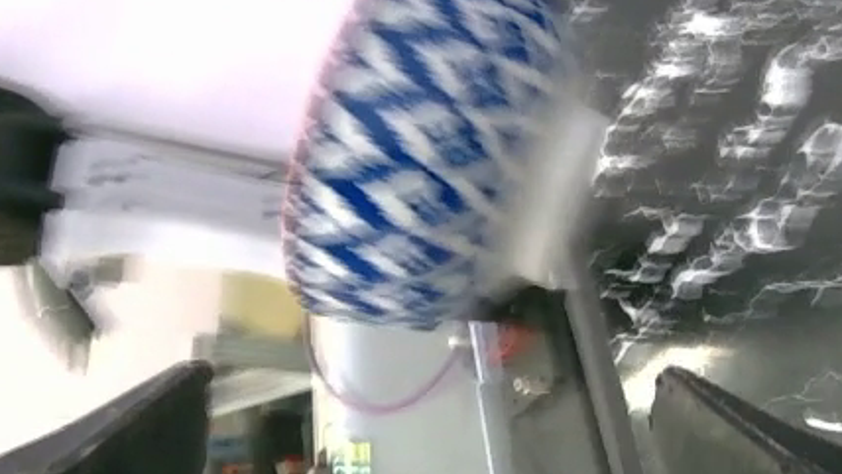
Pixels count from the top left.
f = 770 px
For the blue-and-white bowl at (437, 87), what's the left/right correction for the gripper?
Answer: right 0.003 m
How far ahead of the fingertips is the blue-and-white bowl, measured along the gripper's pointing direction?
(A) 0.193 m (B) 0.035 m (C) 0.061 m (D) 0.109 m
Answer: (C) 0.061 m
